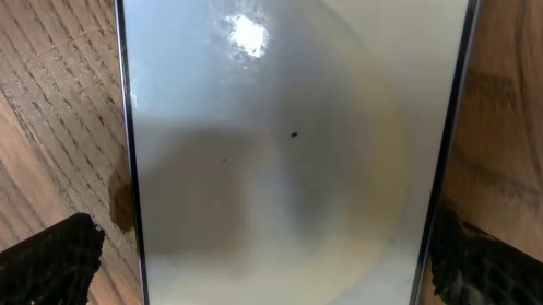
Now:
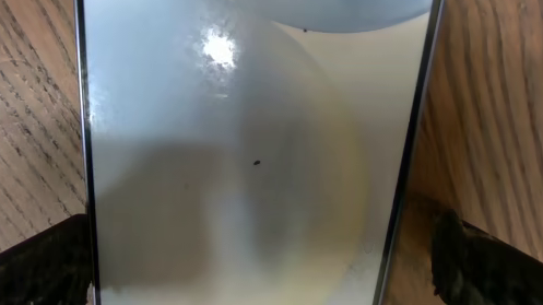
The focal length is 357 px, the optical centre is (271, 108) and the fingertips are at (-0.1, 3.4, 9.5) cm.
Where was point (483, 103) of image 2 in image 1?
out of view
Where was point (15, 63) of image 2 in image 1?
[103, 33]
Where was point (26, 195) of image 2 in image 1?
[106, 162]
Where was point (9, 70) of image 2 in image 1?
[96, 39]
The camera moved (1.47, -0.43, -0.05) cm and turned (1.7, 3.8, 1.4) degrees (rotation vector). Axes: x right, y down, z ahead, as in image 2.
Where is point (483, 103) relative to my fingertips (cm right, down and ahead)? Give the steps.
In image 1: out of view, so can't triangulate
Estimated depth ≈ 9.0 cm
Right of the camera = (x − centre x) × depth / focal length = (483 − 271) × 9.0 / 357 = 5.3 cm
Down from the camera = (y − centre y) × depth / focal length = (103 − 108) × 9.0 / 357 = -0.1 cm
From the fingertips = (right, down, depth) − fingertips = (5.3, -0.1, 9.0) − (-0.1, 3.4, 9.5) = (5.4, -3.5, -0.5) cm
Would closing now pinch that exact spot? no
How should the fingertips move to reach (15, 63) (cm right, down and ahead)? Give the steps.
In image 1: (103, 33)
Lens distortion: small
Without the rotation = (103, 33) rotated by (-1.7, -3.8, -1.4) degrees = (72, 46)
Parallax in x = 72 − 15 = 57 px
Pixels from centre = 72 − 271 = -199 px
Depth = (focal length × move right − pixels from centre × move ahead) / parallax = (357 × 1.47 − (-199) × (-0.05)) / 57 = (524.79 − 9.95) / 57 = 514.84 / 57 = 9.0 cm
Right of the camera = (x − centre x) × depth / focal length = (15 − 271) × 9.0 / 357 = -6.5 cm
Down from the camera = (y − centre y) × depth / focal length = (63 − 108) × 9.0 / 357 = -1.1 cm
From the fingertips = (right, down, depth) − fingertips = (-6.5, -1.1, 9.0) − (-0.1, 3.4, 9.5) = (-6.4, -4.5, -0.5) cm
Would closing now pinch that exact spot? no
